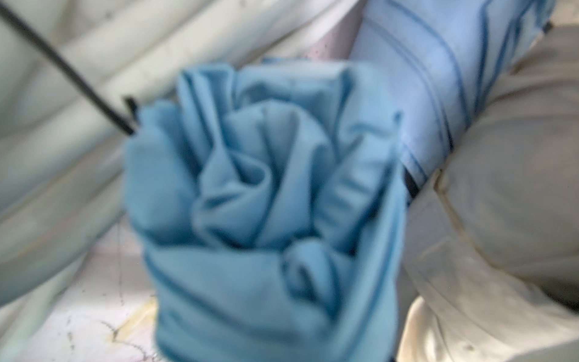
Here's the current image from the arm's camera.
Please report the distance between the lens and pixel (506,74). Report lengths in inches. Depth: 2.8 inches.
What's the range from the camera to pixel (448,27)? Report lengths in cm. The depth is 6.6 centimetres.
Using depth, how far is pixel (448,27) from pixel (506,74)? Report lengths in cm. About 2.6 centimetres apart.
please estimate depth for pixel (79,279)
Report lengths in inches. Roughly 2.7 inches from the viewpoint.
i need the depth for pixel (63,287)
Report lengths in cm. About 6.8 centimetres.
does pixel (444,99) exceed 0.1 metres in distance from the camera no
